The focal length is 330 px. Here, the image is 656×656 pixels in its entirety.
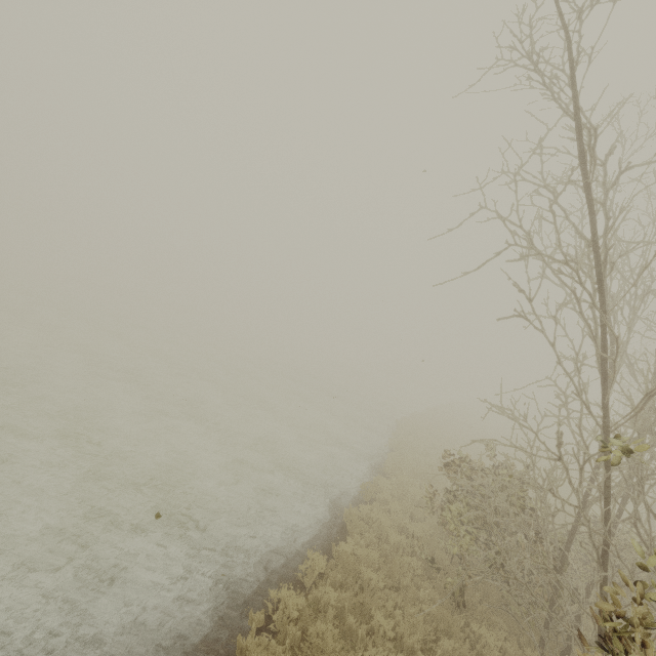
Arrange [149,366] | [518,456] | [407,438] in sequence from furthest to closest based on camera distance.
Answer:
[518,456]
[149,366]
[407,438]

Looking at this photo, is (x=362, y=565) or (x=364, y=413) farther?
(x=364, y=413)

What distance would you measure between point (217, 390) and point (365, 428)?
1010cm

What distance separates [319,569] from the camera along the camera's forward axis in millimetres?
7230

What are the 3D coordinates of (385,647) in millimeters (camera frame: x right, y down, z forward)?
(1088, 5997, 6160)

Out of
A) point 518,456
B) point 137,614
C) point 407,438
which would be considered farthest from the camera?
point 518,456

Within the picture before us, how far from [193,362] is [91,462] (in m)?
17.1

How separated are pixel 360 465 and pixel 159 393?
11.5 meters

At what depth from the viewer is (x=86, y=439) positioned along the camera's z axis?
11461mm

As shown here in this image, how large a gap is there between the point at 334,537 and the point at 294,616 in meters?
3.56

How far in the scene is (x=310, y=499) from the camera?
36.7ft

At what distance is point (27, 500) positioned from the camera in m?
7.98

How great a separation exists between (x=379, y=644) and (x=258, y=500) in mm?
5237

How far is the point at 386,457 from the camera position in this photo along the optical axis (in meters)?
17.1

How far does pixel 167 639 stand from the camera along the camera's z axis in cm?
551

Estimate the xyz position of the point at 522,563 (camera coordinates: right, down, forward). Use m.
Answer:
(4.55, 5.50, 7.68)

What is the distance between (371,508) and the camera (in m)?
11.1

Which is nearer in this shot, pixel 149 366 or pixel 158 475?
pixel 158 475

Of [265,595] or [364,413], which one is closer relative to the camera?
[265,595]

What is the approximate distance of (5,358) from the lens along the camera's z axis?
16.3 metres

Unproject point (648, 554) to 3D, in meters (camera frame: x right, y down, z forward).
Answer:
(4.55, 3.21, 4.66)
